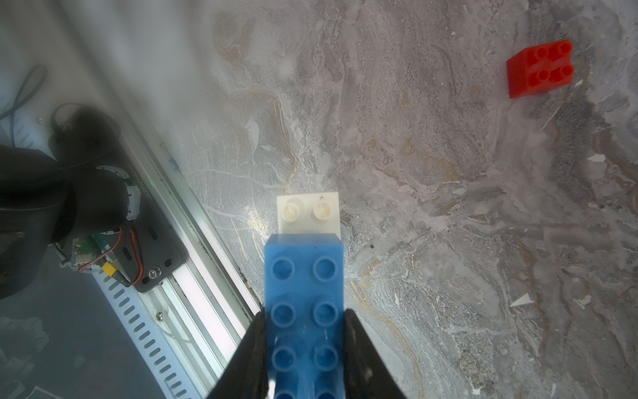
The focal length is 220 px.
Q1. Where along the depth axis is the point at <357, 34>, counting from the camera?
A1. 21.3 centimeters

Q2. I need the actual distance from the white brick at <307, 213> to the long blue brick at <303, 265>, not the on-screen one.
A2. 3.2 centimeters

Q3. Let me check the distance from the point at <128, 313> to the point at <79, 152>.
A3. 17.9 centimeters

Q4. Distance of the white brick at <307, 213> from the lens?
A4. 11.1 centimeters

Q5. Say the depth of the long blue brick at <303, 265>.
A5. 8.5 centimeters

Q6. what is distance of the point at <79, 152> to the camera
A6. 24.6 centimeters

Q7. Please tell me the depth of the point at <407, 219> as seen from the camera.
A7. 21.7 centimeters

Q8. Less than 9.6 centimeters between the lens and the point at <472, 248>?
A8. no

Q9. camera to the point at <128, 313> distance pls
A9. 26.2 centimeters

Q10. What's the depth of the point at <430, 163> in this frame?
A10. 21.2 centimeters

